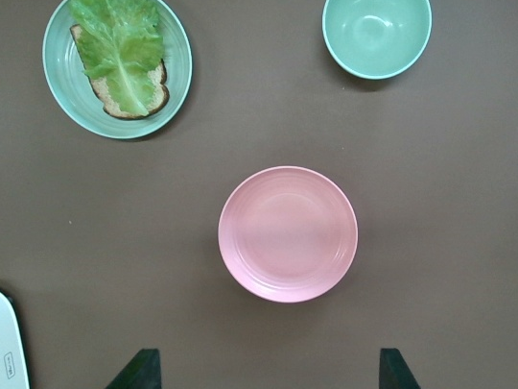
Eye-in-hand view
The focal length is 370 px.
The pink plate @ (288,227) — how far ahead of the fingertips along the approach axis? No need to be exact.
Something like 15 inches.

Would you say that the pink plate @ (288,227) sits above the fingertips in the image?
Yes.

